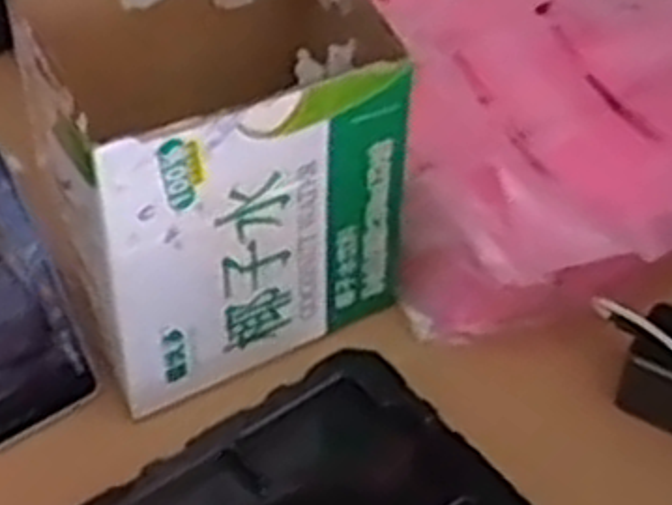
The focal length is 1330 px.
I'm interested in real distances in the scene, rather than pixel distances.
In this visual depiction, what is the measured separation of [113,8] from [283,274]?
0.597 ft

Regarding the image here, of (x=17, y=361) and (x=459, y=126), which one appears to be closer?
(x=17, y=361)

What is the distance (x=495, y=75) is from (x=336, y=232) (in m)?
0.198

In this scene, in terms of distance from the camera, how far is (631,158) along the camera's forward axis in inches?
33.94

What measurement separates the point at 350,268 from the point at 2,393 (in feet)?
0.701

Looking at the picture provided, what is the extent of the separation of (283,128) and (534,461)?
0.237m

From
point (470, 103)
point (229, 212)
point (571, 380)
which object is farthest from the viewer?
point (470, 103)

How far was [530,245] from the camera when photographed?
77.9 centimetres

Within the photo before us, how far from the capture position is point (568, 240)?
782 millimetres

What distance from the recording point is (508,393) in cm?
77.9

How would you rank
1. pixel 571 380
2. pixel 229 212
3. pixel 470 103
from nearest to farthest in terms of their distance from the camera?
pixel 229 212 < pixel 571 380 < pixel 470 103

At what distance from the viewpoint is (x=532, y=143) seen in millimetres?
875

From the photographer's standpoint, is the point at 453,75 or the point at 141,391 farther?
the point at 453,75

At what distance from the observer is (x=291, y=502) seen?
733 mm

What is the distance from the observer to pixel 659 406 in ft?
2.536

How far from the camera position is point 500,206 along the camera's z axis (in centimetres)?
78.7

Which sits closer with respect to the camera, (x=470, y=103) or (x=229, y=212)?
(x=229, y=212)

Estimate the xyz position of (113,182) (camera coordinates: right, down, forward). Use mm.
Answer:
(-109, -35, 659)

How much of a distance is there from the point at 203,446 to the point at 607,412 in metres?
0.241

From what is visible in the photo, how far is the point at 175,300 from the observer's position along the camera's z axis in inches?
29.36

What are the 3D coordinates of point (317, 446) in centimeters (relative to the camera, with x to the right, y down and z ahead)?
(-1.0, 10.9, 75.5)

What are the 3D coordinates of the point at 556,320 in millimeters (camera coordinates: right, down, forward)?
(138, 43, 822)

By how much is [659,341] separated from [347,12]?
26.4 centimetres
